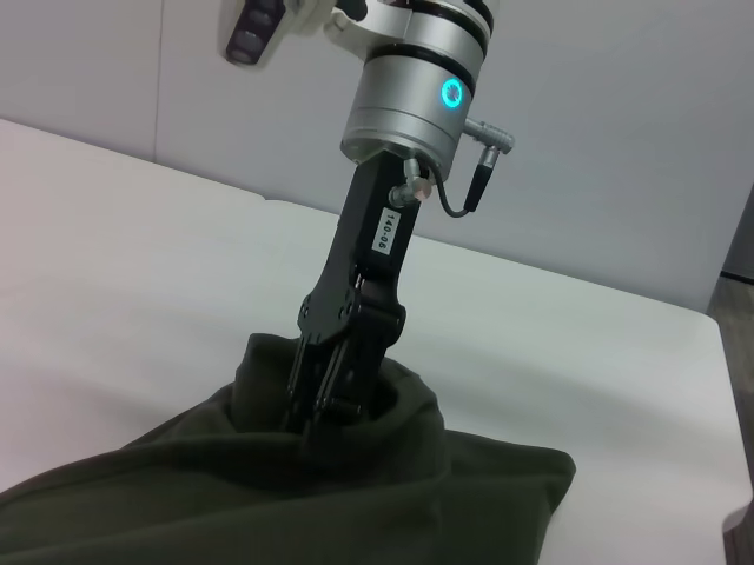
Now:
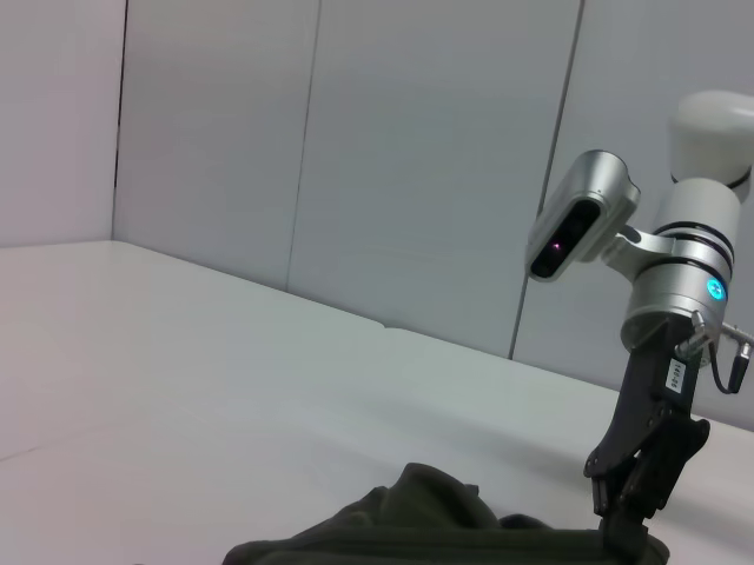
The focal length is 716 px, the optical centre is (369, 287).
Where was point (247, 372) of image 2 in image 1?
[111, 251]
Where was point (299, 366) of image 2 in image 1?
[170, 243]
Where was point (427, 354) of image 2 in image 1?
[309, 227]
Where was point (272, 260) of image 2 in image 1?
[136, 127]
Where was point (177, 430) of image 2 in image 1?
[28, 316]
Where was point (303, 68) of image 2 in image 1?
out of view
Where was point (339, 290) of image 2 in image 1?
[214, 159]
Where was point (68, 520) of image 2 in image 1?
out of view
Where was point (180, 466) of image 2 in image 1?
[33, 356]
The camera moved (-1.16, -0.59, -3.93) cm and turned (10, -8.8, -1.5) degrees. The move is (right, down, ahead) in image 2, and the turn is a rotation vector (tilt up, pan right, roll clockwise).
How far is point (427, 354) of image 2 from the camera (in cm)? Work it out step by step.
In image 1: (309, 227)
Lens distortion: small
Corrected for the turn = (309, 227) rotated by (-10, 8.8, 1.5) degrees = (419, 352)
Parallax in x = 419 - 427 = -8 px, too small to triangulate
Estimated depth ≈ 93.2 cm
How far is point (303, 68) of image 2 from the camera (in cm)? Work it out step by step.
In image 1: out of view, so can't triangulate
Estimated depth ≈ 106.0 cm
